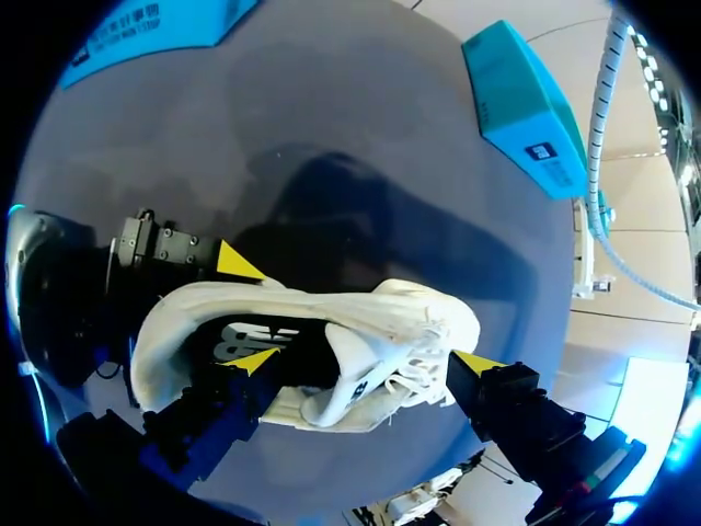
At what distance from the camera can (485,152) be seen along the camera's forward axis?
305mm

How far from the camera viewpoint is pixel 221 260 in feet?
0.403

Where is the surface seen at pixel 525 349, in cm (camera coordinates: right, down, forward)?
(35.3, 17.6, 40.0)

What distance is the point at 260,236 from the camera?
0.574 feet

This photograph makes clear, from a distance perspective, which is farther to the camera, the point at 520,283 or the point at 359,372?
the point at 520,283

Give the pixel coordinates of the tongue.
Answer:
(344, 384)

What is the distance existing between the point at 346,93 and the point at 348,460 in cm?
43.9

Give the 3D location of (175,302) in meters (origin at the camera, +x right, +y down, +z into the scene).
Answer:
(-0.091, 0.016, 0.082)

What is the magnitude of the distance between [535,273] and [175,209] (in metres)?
0.580

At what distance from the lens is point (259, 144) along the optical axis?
0.167m

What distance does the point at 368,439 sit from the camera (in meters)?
0.231

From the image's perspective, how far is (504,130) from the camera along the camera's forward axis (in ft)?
0.881

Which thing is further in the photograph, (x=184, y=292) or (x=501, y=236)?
(x=501, y=236)

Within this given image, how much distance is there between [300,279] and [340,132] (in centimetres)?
14.9

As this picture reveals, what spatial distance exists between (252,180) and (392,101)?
0.190 metres

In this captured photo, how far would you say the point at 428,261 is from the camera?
0.253m

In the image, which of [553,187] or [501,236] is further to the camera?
[553,187]

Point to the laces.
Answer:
(423, 350)

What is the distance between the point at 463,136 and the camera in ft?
0.920
